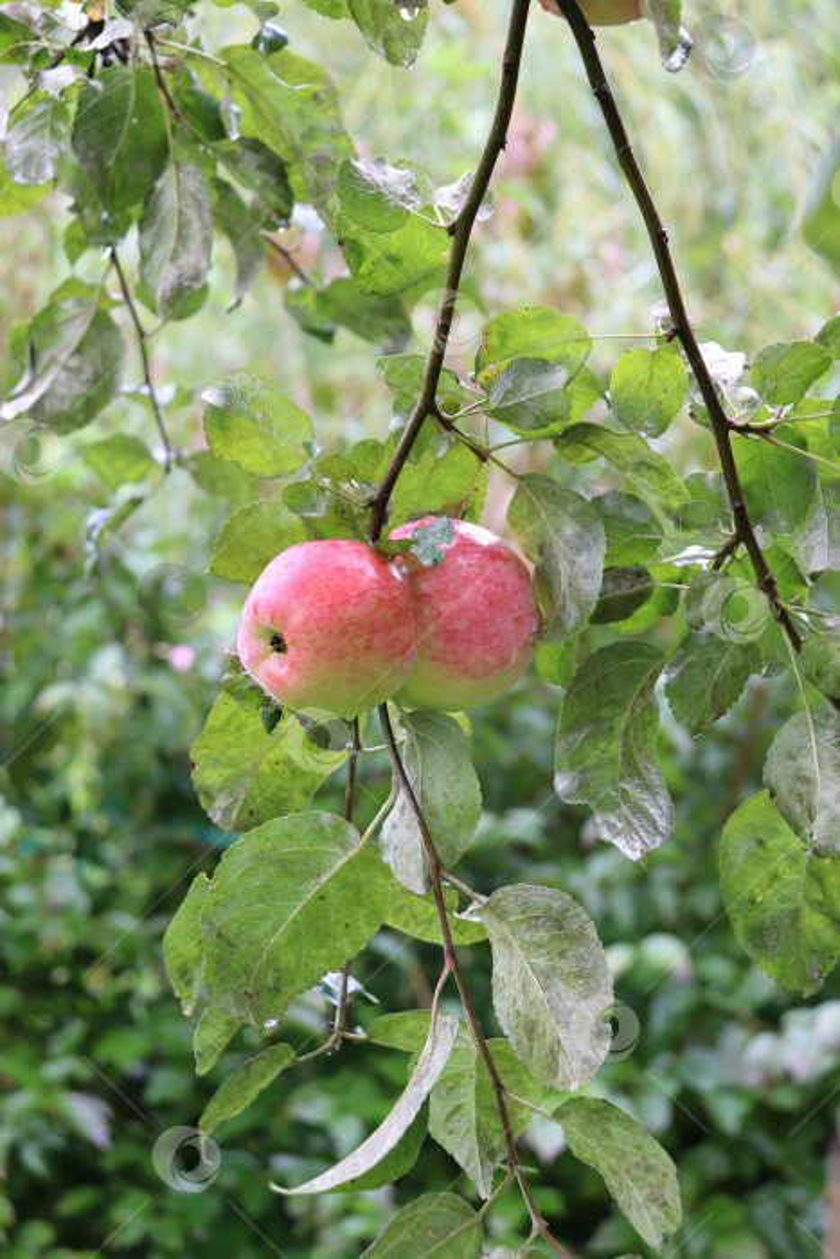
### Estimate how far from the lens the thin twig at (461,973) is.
73 centimetres

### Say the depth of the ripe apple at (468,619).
76 centimetres

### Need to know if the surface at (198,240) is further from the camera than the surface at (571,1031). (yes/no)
Yes

